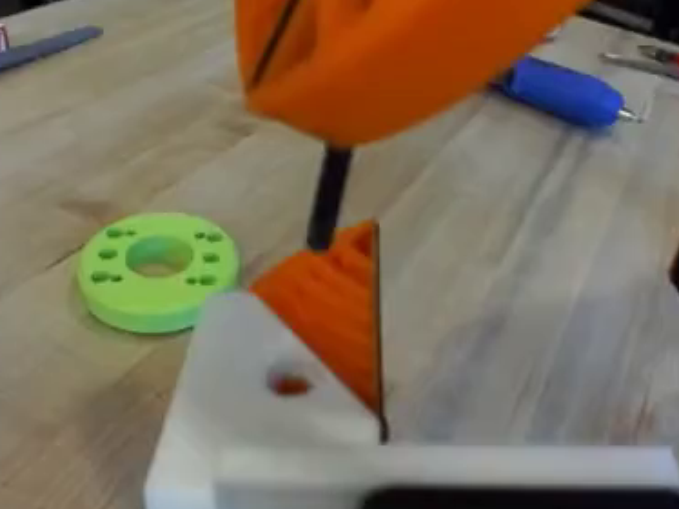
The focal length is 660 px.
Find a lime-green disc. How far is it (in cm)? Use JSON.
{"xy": [158, 259], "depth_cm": 40.4}
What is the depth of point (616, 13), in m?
1.711
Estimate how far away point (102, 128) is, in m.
0.523
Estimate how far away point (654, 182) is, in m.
0.574
